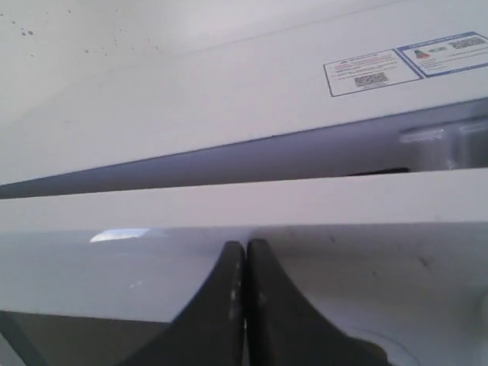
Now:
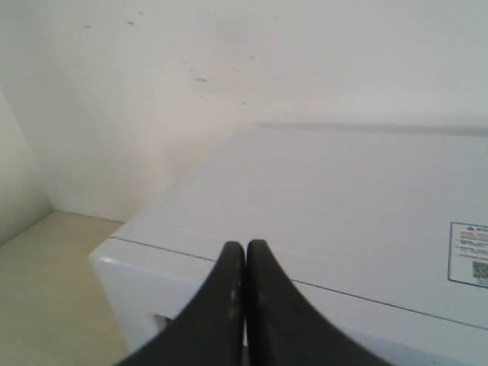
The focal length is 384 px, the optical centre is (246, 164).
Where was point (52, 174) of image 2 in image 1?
out of view
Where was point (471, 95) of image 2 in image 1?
out of view
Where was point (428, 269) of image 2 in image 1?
[309, 97]
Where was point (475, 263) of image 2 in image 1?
[356, 78]
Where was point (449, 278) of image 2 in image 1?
[332, 95]
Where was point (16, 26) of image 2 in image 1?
out of view
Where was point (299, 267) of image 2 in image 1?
[157, 144]
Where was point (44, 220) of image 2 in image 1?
out of view
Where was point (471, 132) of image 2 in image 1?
[325, 19]
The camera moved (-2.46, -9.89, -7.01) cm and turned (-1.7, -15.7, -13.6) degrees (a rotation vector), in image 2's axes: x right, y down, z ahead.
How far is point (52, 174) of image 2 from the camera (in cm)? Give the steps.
In image 1: out of view, so can't triangulate
Depth ≈ 88.6 cm
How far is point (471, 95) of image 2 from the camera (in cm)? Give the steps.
In image 1: out of view, so can't triangulate
Depth ≈ 43.9 cm
